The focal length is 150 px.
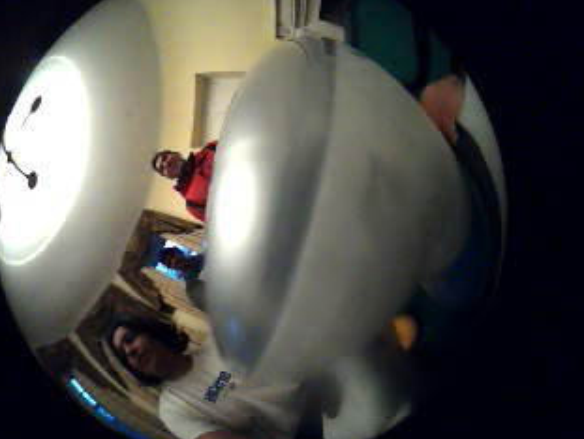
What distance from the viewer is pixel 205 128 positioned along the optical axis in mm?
2082

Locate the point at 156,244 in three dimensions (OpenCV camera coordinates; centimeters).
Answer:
(-246.3, 53.0, 193.4)

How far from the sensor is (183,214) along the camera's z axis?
2.155 metres

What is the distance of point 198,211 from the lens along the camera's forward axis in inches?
26.24

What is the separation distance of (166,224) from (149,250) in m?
0.626

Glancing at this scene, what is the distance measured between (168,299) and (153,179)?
7.662 feet

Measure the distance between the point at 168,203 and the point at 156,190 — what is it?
40.7 cm

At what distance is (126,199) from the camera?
1506mm

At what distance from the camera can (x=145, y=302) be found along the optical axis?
1.427m

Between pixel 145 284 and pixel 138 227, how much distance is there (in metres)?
1.121

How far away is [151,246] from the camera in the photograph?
71.56 inches

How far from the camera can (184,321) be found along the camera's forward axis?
163.0cm

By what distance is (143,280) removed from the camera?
5.050 ft

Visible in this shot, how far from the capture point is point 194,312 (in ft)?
5.630

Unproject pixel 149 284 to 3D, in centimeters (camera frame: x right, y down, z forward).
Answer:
(-231.5, 118.6, 156.4)

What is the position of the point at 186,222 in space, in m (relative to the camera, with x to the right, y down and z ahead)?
(-1.837, 0.071, 2.134)
